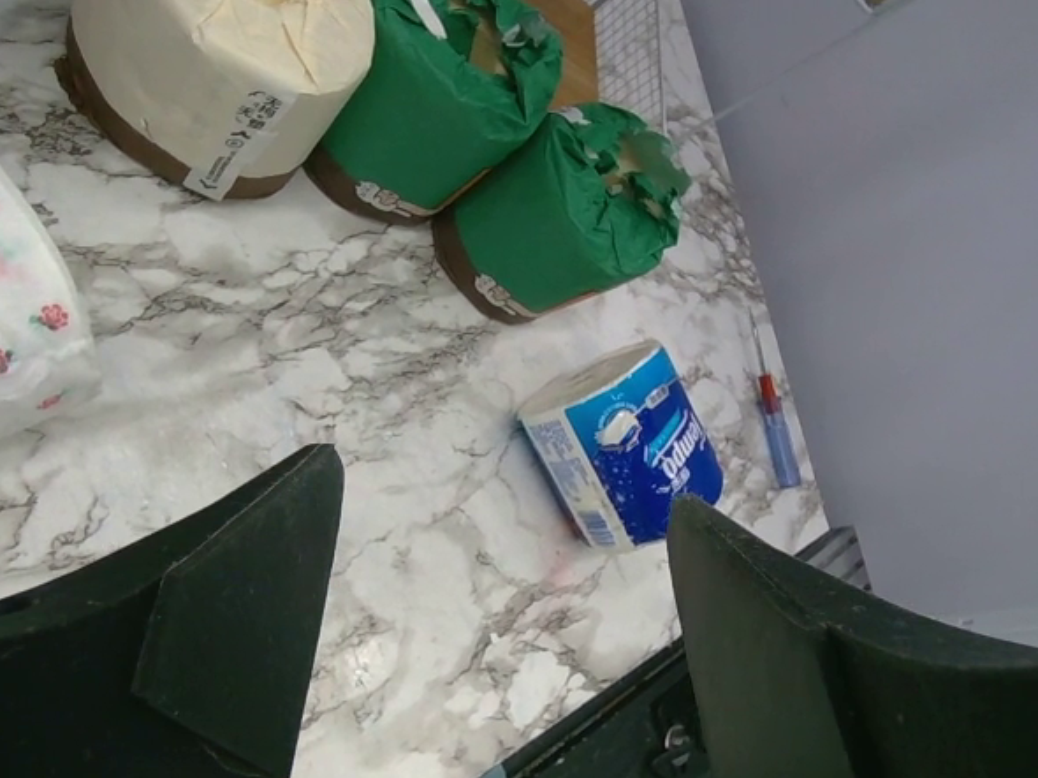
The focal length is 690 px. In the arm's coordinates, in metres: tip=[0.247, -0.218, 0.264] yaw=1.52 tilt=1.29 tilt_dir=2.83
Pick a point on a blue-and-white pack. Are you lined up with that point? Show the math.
Blue-and-white pack: pixel (616, 432)
Where the gripper would land if it went straight down: (170, 583)
Offset right in the image ~ 0.217 m
Offset up in the image ~ 0.097 m
Image right, in the arm's axes = (cos(yaw), sin(yaw)) = (cos(1.52), sin(1.52)) = (0.051, 0.999)
Image up, in the arm's axes = (-sin(yaw), cos(yaw)) = (-0.999, 0.051)
Move = offset right * image right + offset up * image up = 0.217 * (0.051, 0.999) + 0.097 * (-0.999, 0.051) = (-0.086, 0.222) m
Goal = tip + move = (0.247, -0.218) + (-0.086, 0.222) = (0.161, 0.004) m
Distance to move = sqrt((-0.086)**2 + 0.222**2) = 0.238 m
Lined up (within 0.02 m)? 0.238 >= 0.02, so no
